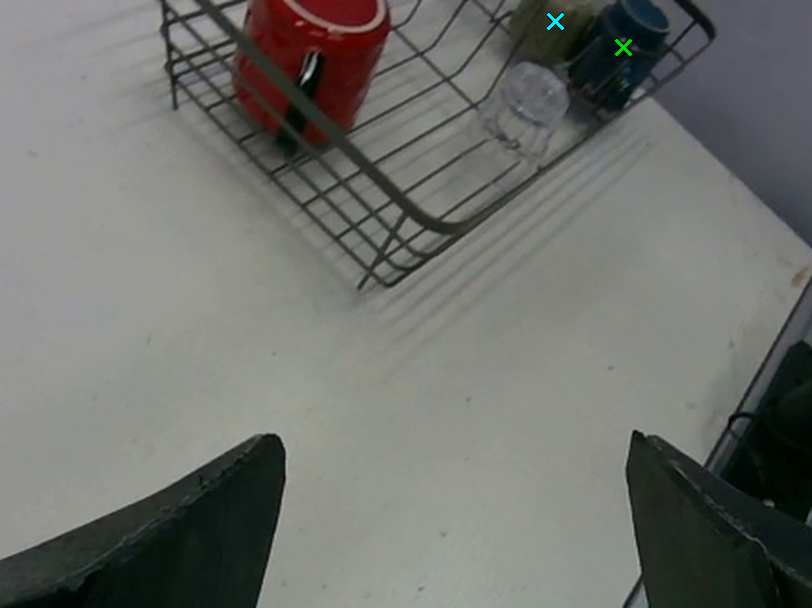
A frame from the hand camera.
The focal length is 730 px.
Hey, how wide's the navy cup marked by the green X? 6.7 cm
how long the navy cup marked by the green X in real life 9.5 cm
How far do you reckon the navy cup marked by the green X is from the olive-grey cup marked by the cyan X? 6.4 cm
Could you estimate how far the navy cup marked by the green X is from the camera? 60.3 cm
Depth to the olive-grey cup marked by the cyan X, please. 61.4 cm
